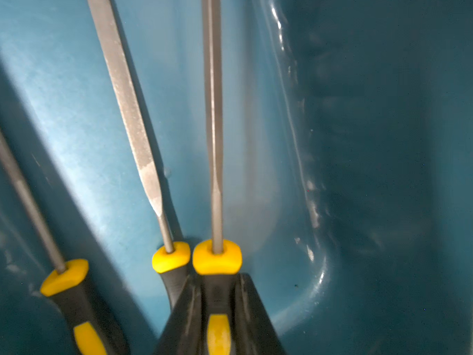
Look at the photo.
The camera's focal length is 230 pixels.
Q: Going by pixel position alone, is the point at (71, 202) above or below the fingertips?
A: above
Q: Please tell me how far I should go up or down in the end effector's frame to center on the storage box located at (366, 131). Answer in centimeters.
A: 5.8 cm up
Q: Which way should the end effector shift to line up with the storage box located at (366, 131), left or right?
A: right
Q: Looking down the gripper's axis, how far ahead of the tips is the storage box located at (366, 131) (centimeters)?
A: approximately 1.8 cm
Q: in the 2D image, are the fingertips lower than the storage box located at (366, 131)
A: yes
